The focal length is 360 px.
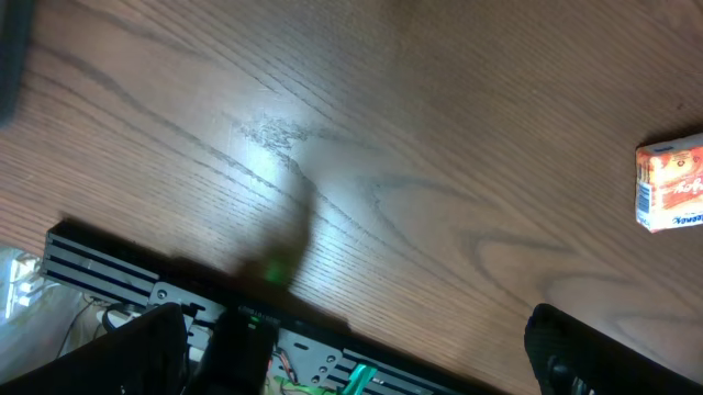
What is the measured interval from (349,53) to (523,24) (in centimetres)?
12.8

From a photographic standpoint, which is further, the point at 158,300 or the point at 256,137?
the point at 158,300

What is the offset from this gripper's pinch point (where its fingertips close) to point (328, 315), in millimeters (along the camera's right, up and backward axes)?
(-26, -94, -293)

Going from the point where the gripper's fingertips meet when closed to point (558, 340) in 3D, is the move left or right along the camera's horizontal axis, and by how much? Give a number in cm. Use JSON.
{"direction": "right", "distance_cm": 4.8}

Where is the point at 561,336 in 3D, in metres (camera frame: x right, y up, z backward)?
(0.047, -0.031, -0.079)

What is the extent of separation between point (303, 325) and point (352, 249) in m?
0.102

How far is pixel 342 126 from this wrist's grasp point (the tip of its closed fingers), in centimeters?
21.8

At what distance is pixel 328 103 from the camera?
284 mm

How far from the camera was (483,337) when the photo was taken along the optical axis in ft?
1.317

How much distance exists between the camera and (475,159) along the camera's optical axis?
30.5cm

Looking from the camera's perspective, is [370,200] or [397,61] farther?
[370,200]

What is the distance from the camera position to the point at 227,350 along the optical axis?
0.330 m

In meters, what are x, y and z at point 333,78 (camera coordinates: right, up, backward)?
(-0.016, 0.093, -0.275)

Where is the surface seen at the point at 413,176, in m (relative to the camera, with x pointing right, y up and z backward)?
(0.052, 0.019, -0.312)

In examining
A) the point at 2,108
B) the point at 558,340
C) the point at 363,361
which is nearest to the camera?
the point at 558,340

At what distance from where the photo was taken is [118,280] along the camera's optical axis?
13.48 inches

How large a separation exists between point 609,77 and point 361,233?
0.781 ft

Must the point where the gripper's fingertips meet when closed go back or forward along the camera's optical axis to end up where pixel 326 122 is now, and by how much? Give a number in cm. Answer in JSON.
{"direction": "forward", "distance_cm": 19.6}

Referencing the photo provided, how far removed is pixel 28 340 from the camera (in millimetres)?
407

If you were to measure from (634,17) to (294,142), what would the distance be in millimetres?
269

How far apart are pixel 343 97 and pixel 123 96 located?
0.175 metres

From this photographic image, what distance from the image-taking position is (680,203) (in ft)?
0.951

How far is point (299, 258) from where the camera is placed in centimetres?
35.3

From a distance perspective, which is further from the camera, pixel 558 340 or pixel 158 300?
pixel 158 300

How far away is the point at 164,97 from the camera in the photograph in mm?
282

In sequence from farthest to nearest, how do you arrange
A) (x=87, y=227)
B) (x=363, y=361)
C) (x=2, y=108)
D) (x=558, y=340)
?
(x=363, y=361) → (x=87, y=227) → (x=2, y=108) → (x=558, y=340)

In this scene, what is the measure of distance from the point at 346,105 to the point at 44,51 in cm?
23.1
